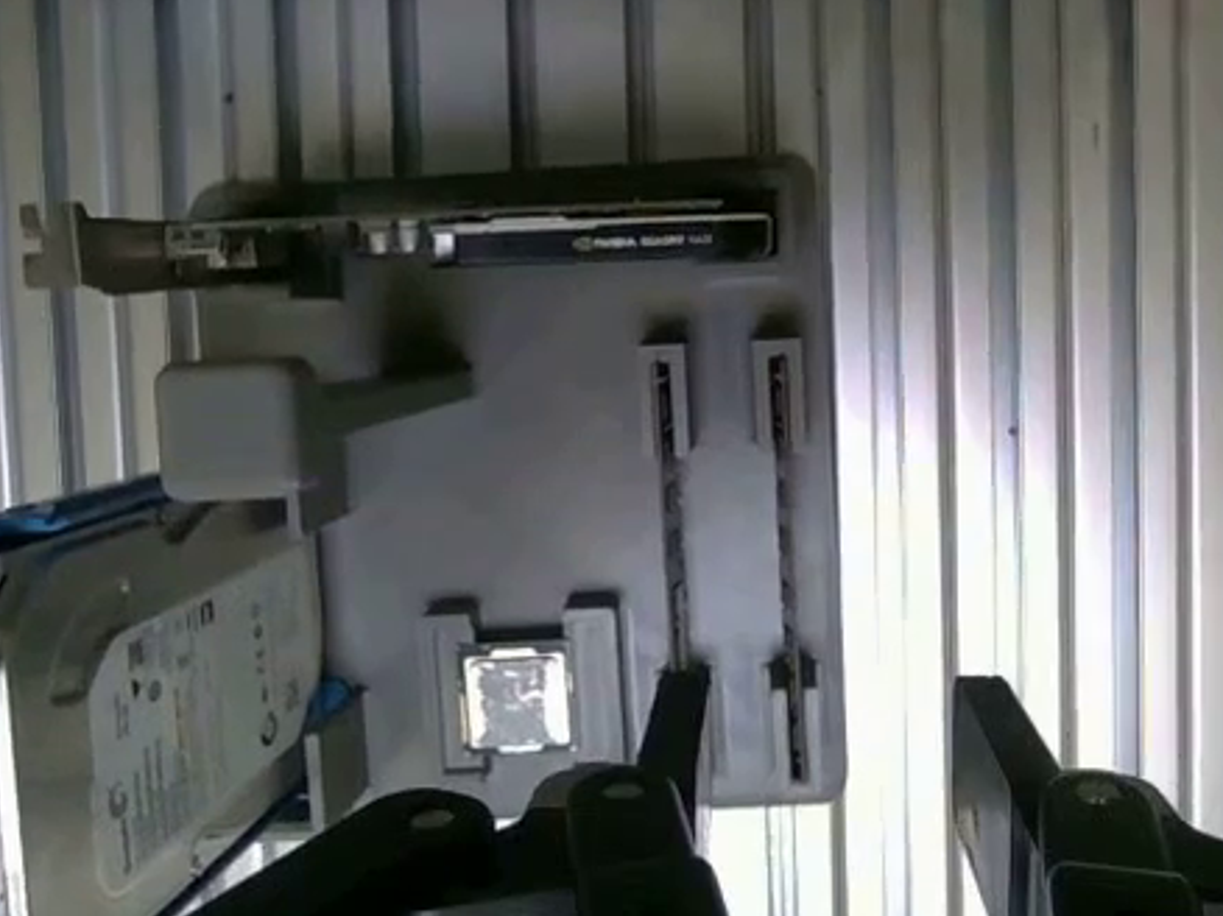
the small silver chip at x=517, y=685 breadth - 3.4 cm
